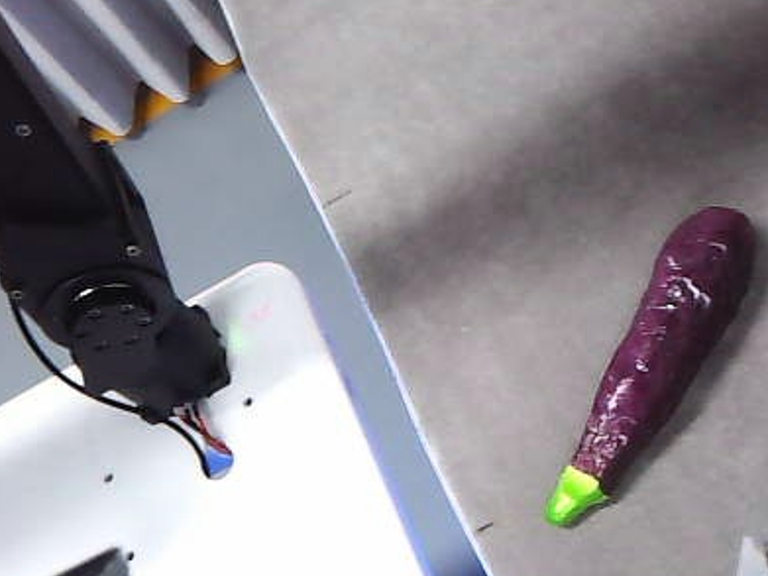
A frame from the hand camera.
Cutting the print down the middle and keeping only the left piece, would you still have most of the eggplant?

no

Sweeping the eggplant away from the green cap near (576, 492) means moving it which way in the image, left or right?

right

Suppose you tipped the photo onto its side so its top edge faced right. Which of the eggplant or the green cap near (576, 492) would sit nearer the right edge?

the eggplant

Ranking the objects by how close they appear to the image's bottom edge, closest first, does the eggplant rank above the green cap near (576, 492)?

no

